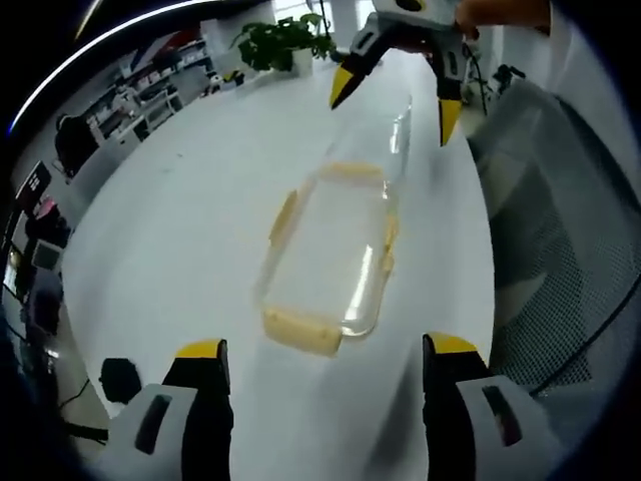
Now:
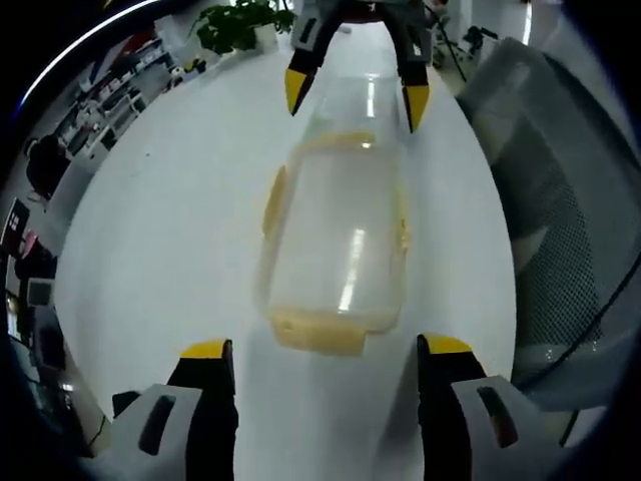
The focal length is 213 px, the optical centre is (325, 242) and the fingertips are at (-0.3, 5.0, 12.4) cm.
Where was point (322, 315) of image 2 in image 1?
[308, 316]
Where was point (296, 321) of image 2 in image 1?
[283, 316]
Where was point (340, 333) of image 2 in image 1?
[320, 333]
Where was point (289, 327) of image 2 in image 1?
[275, 319]
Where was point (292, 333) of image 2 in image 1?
[278, 326]
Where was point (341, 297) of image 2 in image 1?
[327, 304]
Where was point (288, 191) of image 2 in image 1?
[298, 210]
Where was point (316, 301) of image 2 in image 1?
[305, 305]
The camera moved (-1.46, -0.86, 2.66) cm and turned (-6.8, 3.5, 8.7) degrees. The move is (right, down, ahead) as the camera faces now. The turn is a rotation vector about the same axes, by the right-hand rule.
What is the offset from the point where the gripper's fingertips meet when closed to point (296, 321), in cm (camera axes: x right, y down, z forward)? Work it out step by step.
Match in image 1: (283, 316)
Lens distortion: too large to triangulate
Depth by eye ≈ 14.4 cm
Right of the camera ≈ -2.1 cm
Down from the camera ≈ 5.7 cm
Offset = (right, down, depth) - fingertips = (-2.1, 5.7, 14.4) - (-0.3, 5.0, 12.4) = (-1.8, 0.7, 2.0) cm
Would the fingertips close on that exact spot? no
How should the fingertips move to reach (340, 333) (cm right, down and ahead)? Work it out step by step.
Match in image 1: (320, 333)
Lens distortion: small
Corrected for the turn = (320, 333) rotated by (6.8, -3.5, -8.7) degrees = (319, 305)
Parallax in y = 305 - 333 = -28 px
Pixels from centre = 305 - 242 = 63 px
Depth = (focal length * move down - pixels from centre * move ahead) / parallax = (213 * (-0.86) - 63 * 2.66) / (-28) = (-183.18 - 167.58) / (-28) = -350.76 / (-28) = 12.5 cm
Right of the camera ≈ 0.9 cm
Down from the camera ≈ 5.7 cm
Offset = (right, down, depth) - fingertips = (0.9, 5.7, 12.5) - (-0.3, 5.0, 12.4) = (1.2, 0.7, 0.1) cm
Would the fingertips close on that exact spot? yes
